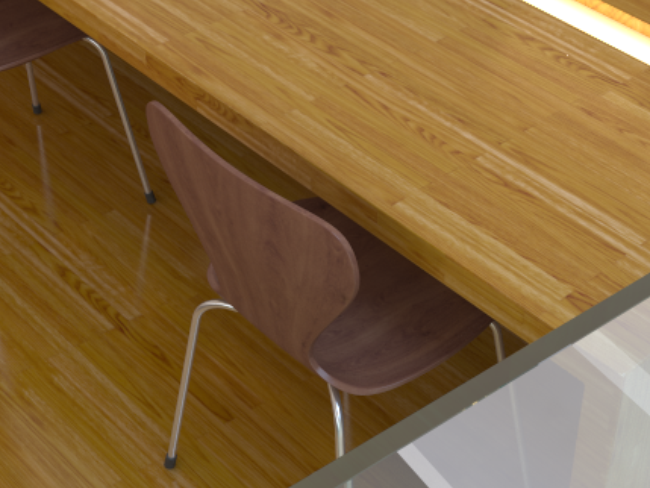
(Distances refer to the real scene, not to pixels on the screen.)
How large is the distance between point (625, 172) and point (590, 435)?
0.47 m

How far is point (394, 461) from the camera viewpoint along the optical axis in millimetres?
1138

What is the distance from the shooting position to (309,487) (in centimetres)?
110

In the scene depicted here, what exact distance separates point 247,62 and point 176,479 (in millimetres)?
659

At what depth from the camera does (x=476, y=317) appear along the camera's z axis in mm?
1810

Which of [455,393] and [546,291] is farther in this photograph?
[546,291]

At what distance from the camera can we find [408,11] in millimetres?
2019

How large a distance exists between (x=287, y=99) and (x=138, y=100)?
3.74 feet

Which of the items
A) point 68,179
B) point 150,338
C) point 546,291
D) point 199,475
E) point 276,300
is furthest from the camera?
point 68,179

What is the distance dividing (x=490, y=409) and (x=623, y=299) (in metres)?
0.18

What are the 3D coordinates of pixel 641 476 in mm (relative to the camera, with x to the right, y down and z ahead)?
(350, 257, 1481)

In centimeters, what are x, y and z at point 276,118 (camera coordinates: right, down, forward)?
(-6, -17, 180)

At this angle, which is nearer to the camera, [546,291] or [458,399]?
[458,399]

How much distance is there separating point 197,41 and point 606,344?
905 mm

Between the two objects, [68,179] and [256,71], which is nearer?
[256,71]

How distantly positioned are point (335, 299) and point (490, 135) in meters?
0.36

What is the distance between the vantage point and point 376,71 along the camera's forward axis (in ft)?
6.19

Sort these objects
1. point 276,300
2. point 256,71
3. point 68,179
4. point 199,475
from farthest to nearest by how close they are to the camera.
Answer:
point 68,179
point 199,475
point 256,71
point 276,300

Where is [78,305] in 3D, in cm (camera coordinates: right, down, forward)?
(-43, 11, 242)

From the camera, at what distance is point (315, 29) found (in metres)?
1.98

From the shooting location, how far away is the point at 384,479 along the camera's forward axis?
1.14 m

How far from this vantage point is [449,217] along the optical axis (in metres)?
1.63

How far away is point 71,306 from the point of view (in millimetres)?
2417
